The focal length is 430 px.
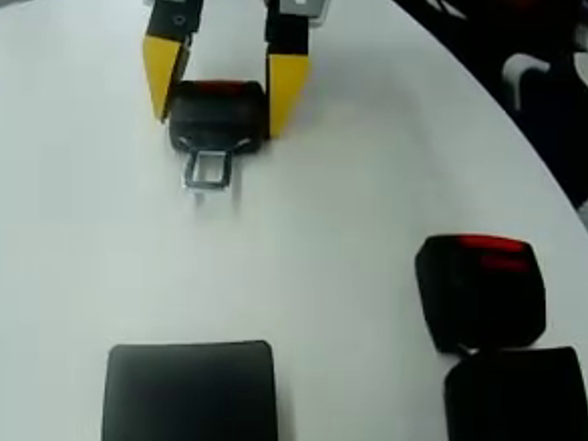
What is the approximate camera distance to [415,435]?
138 mm

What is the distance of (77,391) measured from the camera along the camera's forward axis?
13.2 centimetres

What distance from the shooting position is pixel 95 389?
13.4 centimetres

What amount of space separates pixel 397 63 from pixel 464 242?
22.7 cm

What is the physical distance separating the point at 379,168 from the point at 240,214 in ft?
0.282

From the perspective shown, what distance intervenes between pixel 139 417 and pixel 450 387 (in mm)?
101

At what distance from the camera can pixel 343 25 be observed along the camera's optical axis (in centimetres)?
39.0

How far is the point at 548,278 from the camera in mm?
198

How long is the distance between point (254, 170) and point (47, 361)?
139mm

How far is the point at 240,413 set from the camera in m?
0.100

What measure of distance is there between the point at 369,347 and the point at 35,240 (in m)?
0.160

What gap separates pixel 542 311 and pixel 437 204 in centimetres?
8.7

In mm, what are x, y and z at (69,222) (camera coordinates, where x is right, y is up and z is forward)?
(-108, 1, 187)

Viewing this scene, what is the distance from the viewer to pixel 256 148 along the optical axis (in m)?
0.232

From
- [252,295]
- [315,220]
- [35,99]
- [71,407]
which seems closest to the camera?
[71,407]

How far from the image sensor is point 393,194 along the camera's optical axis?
0.223 meters

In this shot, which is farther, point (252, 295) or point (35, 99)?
point (35, 99)

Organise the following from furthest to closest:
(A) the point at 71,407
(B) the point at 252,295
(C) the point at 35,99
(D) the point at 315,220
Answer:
1. (C) the point at 35,99
2. (D) the point at 315,220
3. (B) the point at 252,295
4. (A) the point at 71,407

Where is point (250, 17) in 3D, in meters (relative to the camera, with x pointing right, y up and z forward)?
(-0.031, 0.200, 0.386)

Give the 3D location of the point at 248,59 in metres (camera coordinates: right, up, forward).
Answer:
(-0.029, 0.126, 0.316)

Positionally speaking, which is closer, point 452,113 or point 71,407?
point 71,407

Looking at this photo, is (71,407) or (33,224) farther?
(33,224)

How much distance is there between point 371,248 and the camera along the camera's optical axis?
195mm
